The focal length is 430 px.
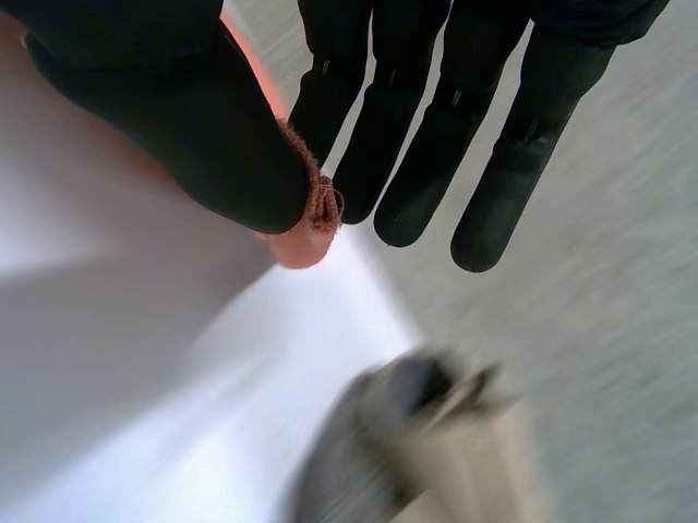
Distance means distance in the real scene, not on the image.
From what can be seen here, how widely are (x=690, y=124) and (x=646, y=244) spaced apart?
0.473ft

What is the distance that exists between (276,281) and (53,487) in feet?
0.722

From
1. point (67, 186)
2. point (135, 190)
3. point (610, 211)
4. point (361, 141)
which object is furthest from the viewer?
point (610, 211)

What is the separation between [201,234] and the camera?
30.2 centimetres

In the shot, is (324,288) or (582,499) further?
(582,499)

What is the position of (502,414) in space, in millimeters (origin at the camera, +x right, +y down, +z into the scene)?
(77, 77, 210)

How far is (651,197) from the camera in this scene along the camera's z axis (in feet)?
1.689

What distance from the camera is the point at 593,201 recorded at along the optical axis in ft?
1.751

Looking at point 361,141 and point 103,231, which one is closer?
point 361,141

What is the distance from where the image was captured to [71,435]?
0.169 m

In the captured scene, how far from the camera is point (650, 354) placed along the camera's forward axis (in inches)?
21.37

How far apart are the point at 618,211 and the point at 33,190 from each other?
58.7 cm

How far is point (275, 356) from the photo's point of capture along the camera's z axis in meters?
0.308

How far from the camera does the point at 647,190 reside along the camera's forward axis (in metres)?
0.514

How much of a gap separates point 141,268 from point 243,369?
88mm

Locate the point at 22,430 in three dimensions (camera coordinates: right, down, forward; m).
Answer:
(-0.118, 0.063, 0.156)

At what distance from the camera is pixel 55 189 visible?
0.711 ft

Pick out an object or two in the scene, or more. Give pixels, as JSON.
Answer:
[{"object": "towel", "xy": [310, 223]}]
